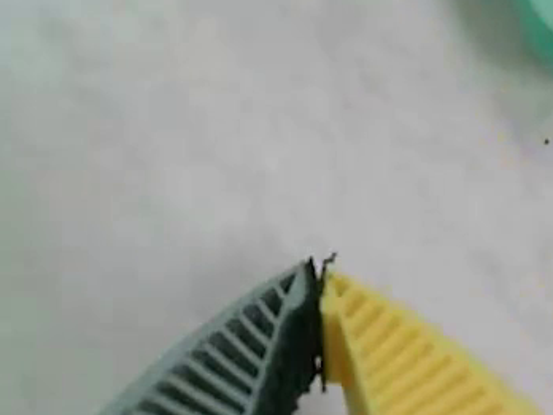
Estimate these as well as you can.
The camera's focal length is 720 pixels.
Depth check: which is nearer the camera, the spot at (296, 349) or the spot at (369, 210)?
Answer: spot at (296, 349)
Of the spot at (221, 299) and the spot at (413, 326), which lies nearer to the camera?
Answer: spot at (413, 326)
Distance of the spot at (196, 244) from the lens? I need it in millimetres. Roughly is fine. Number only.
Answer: 171
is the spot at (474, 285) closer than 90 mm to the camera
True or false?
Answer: False
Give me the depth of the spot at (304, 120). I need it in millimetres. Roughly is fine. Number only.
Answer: 168
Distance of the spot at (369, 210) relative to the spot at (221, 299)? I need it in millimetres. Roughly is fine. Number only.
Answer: 40
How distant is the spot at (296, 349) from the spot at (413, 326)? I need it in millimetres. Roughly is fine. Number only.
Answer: 19
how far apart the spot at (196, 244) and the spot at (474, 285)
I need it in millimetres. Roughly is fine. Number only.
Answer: 64
